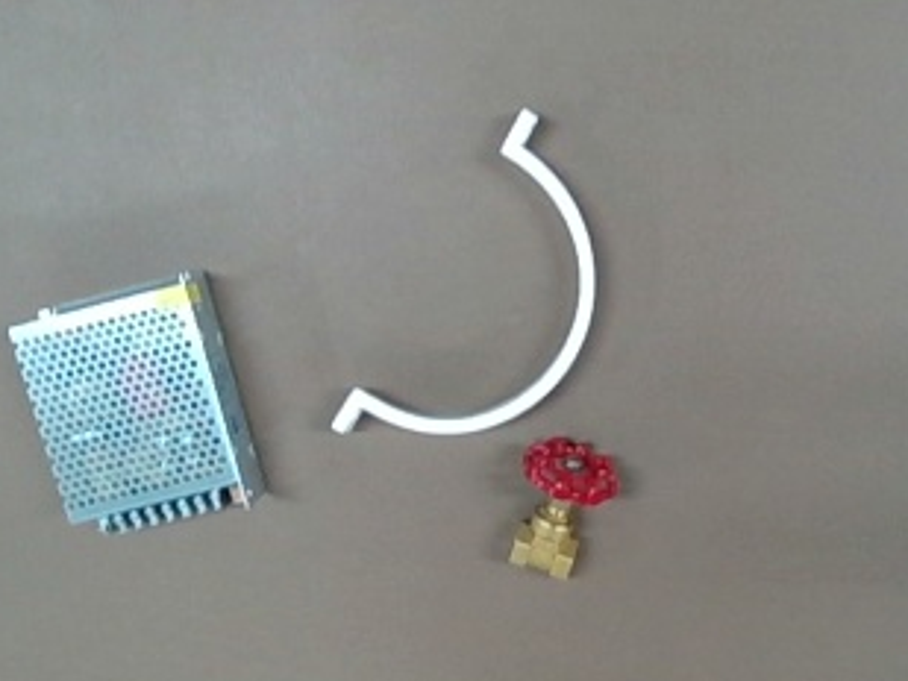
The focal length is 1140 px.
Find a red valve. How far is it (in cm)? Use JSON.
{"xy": [574, 474], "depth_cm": 60.0}
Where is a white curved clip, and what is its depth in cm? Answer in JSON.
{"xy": [515, 151], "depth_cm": 59.1}
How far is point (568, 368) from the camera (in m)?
0.611
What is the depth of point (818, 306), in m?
0.618
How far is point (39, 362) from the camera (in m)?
0.598
